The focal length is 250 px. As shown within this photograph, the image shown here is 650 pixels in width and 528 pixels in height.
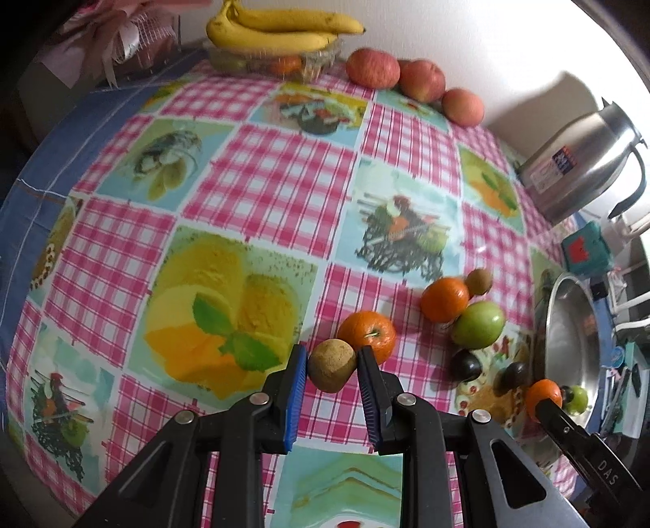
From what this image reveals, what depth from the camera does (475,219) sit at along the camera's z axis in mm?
235

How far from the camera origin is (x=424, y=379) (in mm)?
171

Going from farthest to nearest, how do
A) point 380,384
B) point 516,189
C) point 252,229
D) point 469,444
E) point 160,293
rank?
point 516,189 → point 252,229 → point 160,293 → point 380,384 → point 469,444

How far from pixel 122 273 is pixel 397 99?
15.95 inches

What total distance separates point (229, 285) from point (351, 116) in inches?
9.12

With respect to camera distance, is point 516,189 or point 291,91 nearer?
point 291,91

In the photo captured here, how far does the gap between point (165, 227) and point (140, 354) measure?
0.098 metres

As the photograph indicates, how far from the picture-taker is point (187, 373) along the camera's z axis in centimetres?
13.7

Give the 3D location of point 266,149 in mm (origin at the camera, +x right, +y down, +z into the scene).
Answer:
(-58, -127, 202)

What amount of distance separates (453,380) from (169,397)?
0.212 meters

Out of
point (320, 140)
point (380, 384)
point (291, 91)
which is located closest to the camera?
point (380, 384)

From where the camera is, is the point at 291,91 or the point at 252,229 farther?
the point at 291,91

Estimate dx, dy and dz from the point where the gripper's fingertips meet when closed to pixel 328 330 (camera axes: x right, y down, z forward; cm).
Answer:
(0.0, -0.5, 3.8)

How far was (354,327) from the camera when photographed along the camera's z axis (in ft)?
0.476

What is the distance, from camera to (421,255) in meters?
0.203

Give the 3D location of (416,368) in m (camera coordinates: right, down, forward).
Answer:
(0.065, 0.062, 0.172)

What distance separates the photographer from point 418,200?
0.727 feet

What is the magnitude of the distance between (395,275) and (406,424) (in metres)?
0.138

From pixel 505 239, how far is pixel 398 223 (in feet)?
0.498

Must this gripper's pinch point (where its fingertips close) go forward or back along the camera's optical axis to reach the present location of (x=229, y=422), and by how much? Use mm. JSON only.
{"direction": "back", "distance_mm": 69}

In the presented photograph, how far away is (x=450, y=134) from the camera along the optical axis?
282 millimetres

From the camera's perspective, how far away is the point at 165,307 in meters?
0.146

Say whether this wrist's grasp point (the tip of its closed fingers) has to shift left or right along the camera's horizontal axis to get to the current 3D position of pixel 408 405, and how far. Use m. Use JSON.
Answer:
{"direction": "right", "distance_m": 0.025}

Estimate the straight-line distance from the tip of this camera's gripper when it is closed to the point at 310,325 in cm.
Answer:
3.9

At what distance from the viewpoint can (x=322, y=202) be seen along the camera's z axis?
0.197m

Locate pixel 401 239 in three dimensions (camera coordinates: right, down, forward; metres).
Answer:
(0.061, -0.040, 0.203)

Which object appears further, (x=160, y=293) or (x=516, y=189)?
(x=516, y=189)
